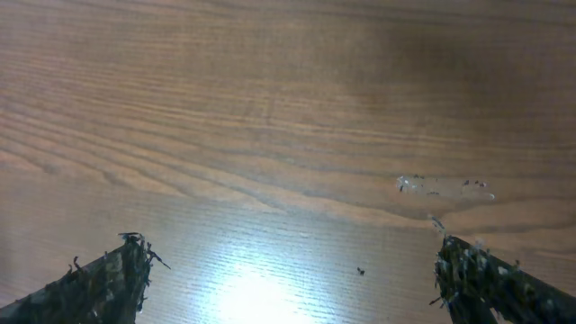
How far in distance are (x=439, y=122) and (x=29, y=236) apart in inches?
18.18

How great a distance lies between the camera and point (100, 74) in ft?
1.07

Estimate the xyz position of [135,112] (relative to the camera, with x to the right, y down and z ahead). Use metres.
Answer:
(-0.163, -0.053, 0.316)

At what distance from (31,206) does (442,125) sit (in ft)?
1.49

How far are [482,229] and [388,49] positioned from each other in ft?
0.59

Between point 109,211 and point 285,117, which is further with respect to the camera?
point 109,211

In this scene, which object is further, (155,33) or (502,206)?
(155,33)

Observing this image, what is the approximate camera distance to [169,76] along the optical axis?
1.017ft

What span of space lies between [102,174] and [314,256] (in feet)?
0.81

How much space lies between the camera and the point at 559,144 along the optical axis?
0.24 meters

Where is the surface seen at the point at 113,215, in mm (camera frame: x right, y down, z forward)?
(-188, 60, 319)

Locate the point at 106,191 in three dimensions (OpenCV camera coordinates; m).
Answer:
(-0.198, 0.034, 0.321)

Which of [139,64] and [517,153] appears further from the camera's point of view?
[139,64]

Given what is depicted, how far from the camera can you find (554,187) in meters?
0.24

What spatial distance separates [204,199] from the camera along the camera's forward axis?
0.30 meters

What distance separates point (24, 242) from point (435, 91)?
1.558ft

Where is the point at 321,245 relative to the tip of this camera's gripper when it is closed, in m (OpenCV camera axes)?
(0.035, 0.046, 0.183)

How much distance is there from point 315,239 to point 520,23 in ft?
0.86

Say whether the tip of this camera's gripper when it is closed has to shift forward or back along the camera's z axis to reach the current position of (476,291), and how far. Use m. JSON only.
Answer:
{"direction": "back", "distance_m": 0.018}

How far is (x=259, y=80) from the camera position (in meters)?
0.29

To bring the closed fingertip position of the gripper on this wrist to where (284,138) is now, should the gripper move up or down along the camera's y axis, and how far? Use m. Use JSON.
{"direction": "up", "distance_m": 0.057}

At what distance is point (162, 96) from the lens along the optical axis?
0.31m

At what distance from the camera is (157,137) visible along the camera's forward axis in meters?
0.31

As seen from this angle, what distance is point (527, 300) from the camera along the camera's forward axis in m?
0.06

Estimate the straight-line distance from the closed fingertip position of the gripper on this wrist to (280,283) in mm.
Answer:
207
